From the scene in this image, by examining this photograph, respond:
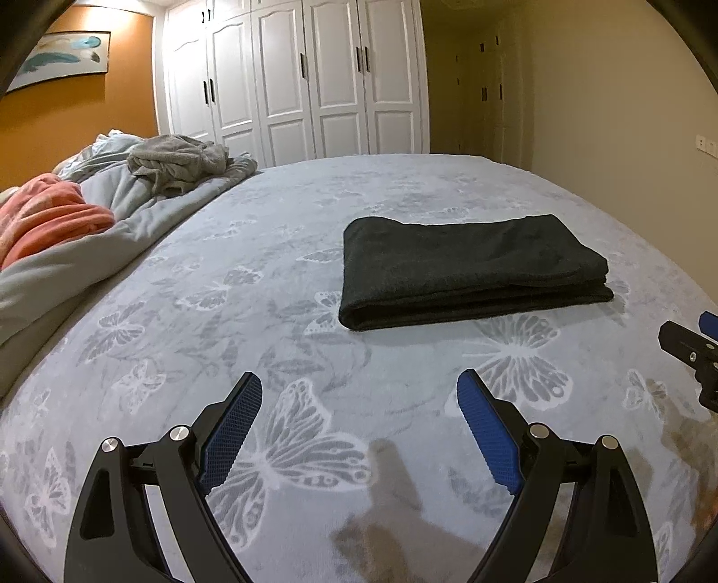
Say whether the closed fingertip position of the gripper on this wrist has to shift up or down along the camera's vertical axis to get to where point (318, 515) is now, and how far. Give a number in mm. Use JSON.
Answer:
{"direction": "down", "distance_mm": 87}

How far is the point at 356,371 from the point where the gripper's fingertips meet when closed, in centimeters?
8.4

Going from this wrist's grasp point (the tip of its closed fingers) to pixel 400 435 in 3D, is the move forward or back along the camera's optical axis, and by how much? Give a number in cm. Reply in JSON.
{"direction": "forward", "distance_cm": 3.4}

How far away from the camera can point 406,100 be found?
1.708 m

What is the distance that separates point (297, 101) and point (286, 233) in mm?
1914

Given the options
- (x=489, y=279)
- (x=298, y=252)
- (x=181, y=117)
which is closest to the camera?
(x=489, y=279)

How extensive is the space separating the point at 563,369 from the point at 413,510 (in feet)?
0.548

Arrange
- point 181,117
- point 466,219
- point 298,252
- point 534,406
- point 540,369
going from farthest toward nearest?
point 181,117, point 466,219, point 298,252, point 540,369, point 534,406

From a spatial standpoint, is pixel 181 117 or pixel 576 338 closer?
pixel 576 338

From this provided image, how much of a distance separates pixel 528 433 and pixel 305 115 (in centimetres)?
231.3

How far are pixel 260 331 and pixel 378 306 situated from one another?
4.61 inches

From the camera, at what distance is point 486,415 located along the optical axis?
84mm

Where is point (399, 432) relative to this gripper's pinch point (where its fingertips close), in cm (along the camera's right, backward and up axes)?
(2.6, -3.6, -5.1)

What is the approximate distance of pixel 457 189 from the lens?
0.661 meters

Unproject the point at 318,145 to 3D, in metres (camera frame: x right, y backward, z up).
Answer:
(-0.331, -1.935, 1.224)

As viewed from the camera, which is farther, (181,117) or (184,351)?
(181,117)

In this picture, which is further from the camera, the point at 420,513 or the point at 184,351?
the point at 184,351

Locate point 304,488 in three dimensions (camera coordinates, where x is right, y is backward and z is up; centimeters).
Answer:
(-3.4, -13.8, -11.2)

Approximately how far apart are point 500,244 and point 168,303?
17.56 inches

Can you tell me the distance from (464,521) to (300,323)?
21.9 cm

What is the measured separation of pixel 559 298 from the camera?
0.818ft

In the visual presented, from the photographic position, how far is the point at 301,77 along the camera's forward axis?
1583mm

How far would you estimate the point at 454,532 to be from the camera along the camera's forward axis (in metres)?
0.107

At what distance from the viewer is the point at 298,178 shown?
37.55 inches

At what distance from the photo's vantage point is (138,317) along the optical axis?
29.8 cm

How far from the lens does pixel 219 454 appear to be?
0.225 ft

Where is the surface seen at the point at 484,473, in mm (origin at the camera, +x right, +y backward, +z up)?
(76, -134, -105)
